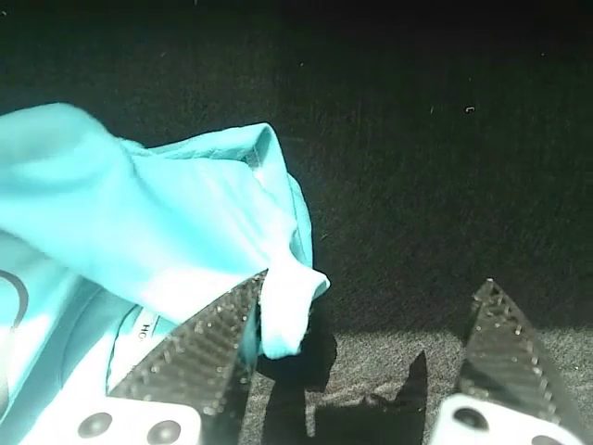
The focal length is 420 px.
[INFO] the surface at x=303, y=54 camera depth: 215 mm
[INFO] camera range to the surface at x=428, y=197: 222 mm
[INFO] measured distance the surface at x=416, y=295 to the surface at x=486, y=142: 90 mm
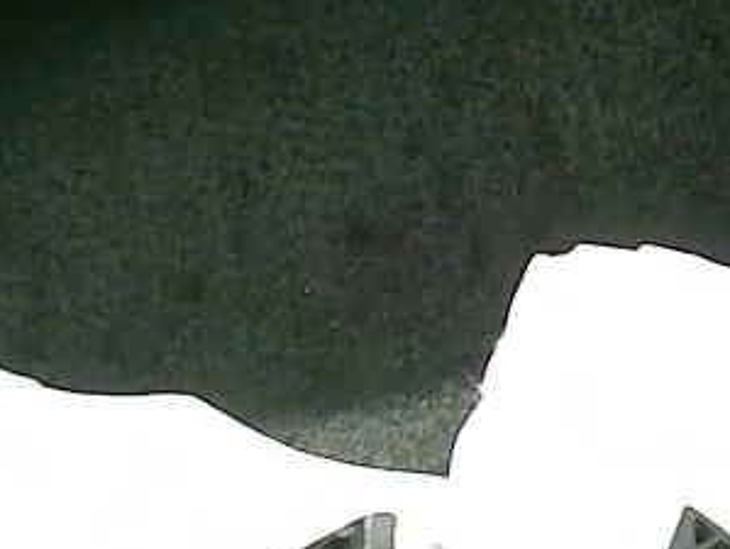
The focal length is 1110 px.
[INFO] the surface at x=89, y=345 camera depth: 223 mm
[INFO] camera range to the surface at x=379, y=408: 208 mm
[INFO] measured distance the surface at x=242, y=162 to the surface at x=59, y=384: 56 mm
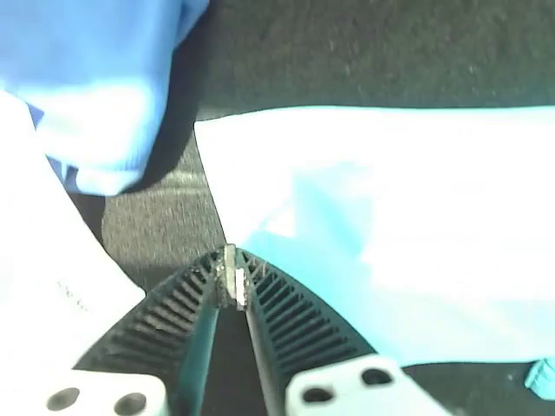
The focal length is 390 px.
[INFO] the surface at x=487, y=38 camera depth: 150 mm
[INFO] camera range to the surface at x=206, y=178: 173 mm
[INFO] measured distance the surface at x=93, y=321 to the surface at x=487, y=38: 215 mm
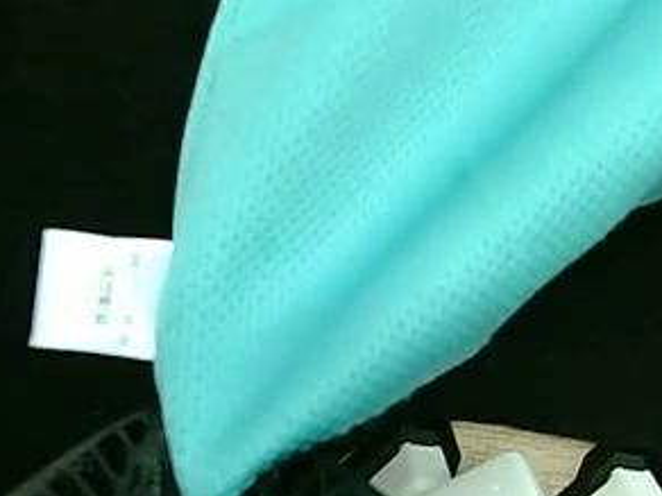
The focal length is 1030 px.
[INFO] the surface at x=486, y=98 camera depth: 139 mm
[INFO] camera range to the surface at x=275, y=343: 126 mm
[INFO] measured distance the surface at x=397, y=16 to the surface at x=638, y=295: 124 mm
